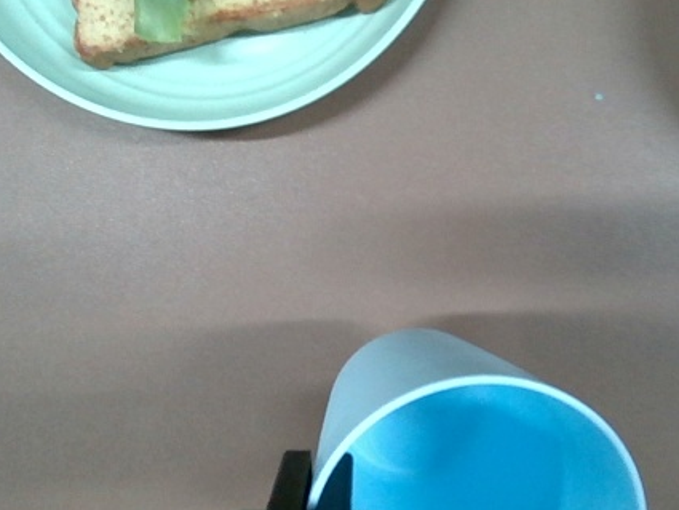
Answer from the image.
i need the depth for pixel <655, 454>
around 0.254 meters
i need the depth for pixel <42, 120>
around 0.255 meters
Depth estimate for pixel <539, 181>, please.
around 0.248 meters
